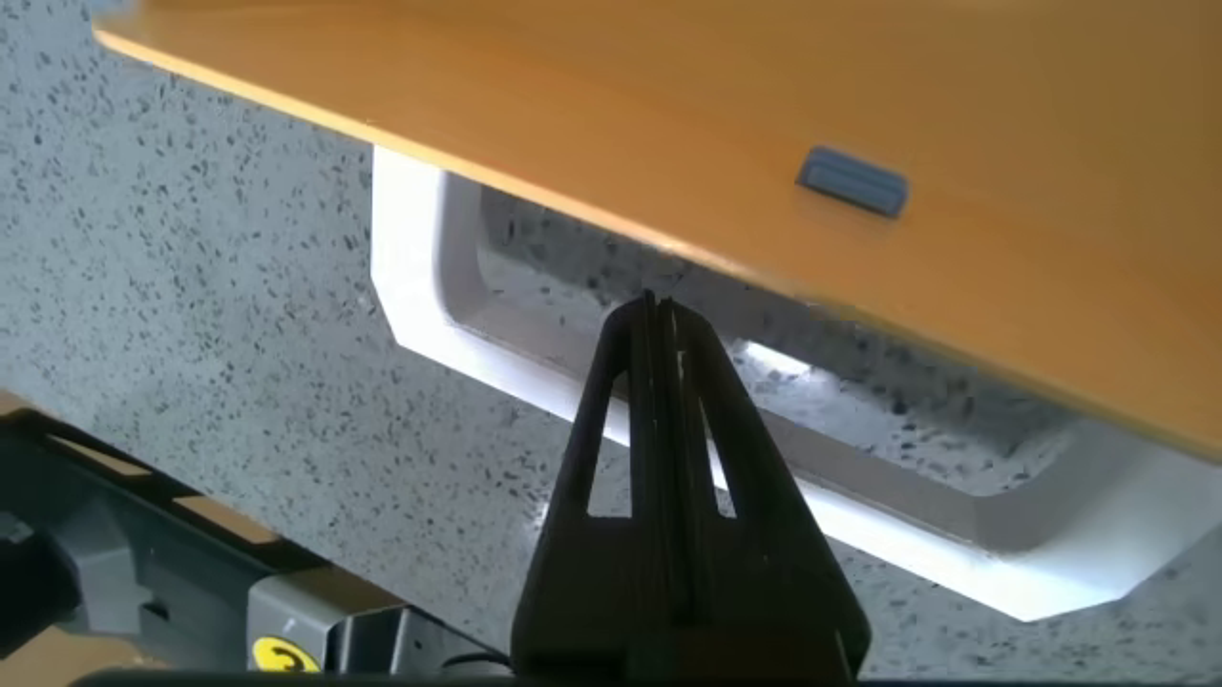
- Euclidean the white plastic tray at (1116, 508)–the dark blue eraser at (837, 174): 80 millimeters.
